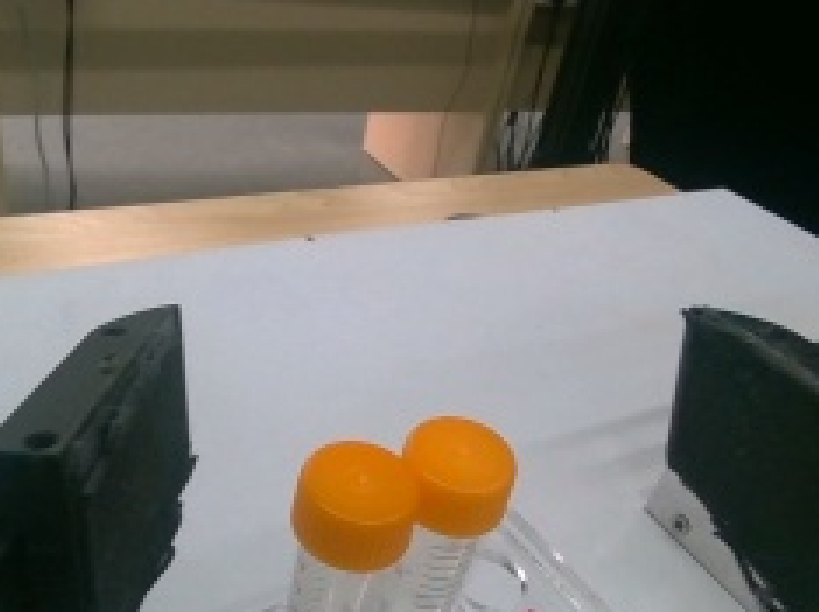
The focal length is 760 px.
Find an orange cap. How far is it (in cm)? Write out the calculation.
Location: (460, 456)
Edges: (450, 418), (479, 534)
Size in pixels = sqrt((479 - 450)**2 + (534 - 418)**2) = 120 px
Real size ~ 2.1 cm
Distance from the camera = focal length * real size / size in pixels = 760 * 2.1 / 120 = 13.3 cm
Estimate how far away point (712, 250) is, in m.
0.532
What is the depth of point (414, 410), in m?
0.336
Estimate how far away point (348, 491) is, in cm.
12.5
